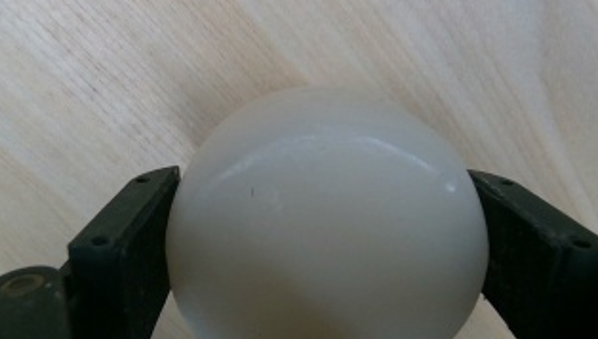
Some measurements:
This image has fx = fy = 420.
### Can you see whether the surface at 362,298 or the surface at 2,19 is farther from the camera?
The surface at 2,19

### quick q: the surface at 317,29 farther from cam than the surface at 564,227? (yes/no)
Yes

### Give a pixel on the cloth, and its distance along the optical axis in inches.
Not visible

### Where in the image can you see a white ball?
328,235

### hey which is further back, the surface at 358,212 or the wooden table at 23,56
The wooden table at 23,56

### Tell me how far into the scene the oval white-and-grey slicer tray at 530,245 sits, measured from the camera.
Not in frame

